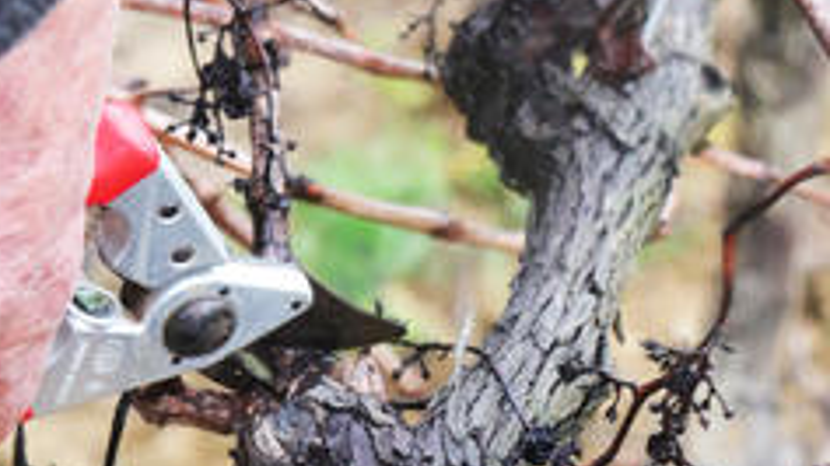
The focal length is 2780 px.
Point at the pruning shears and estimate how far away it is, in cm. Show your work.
Position in the image: (162, 282)
Opposite edges: (131, 106), (166, 380)
Apparent span = √((166 - 131)² + (380 - 106)²) = 276 px
True span ≈ 5.4 cm
Distance from the camera = focal length × true span / apparent span = 2780 × 5.4 / 276 = 54.4 cm
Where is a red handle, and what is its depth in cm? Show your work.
Position in the image: (120, 152)
Opposite edges: (106, 204), (131, 103)
Apparent span = √((131 - 106)² + (204 - 103)²) = 104 px
True span ≈ 2.0 cm
Distance from the camera = focal length × true span / apparent span = 2780 × 2.0 / 104 = 53.5 cm
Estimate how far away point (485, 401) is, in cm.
54.4
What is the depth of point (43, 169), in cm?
48.8
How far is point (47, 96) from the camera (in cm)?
48.0
